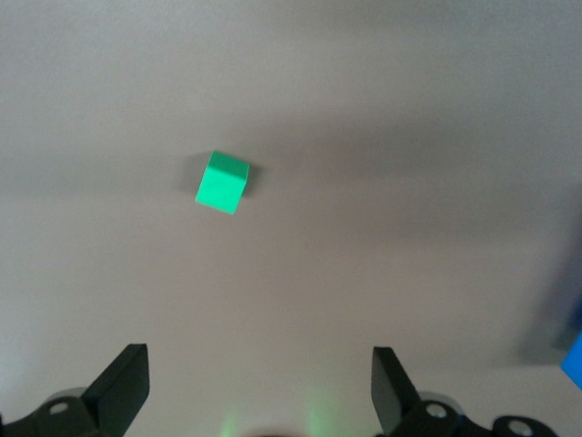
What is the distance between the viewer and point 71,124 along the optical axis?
1.047ft

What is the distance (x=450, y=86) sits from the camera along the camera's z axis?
1.002 ft

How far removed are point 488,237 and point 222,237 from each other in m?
0.27

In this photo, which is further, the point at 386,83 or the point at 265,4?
the point at 386,83

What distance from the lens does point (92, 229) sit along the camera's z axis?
0.38 metres

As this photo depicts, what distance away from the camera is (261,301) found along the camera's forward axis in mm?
427

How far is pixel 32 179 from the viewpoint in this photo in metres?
0.34

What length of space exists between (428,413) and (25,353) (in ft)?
1.78

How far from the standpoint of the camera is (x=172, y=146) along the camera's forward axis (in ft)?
1.08

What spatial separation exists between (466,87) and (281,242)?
0.21 metres

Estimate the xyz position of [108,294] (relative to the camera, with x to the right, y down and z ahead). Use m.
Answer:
(-0.206, 0.085, 0.421)

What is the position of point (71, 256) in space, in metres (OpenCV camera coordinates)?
(-0.232, 0.040, 0.393)

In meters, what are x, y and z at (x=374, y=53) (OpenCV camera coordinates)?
(0.063, -0.125, 0.292)

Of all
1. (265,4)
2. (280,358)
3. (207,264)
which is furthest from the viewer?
(280,358)

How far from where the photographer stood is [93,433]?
0.286 feet

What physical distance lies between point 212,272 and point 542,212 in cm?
33.4

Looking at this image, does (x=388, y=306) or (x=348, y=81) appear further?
(x=388, y=306)

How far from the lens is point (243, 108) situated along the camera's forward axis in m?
0.31

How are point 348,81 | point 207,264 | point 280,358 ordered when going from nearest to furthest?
point 348,81 → point 207,264 → point 280,358

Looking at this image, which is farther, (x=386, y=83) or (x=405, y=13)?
(x=386, y=83)

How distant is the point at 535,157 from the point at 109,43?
36.5cm

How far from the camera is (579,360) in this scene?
428 mm

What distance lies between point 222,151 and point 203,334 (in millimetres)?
238
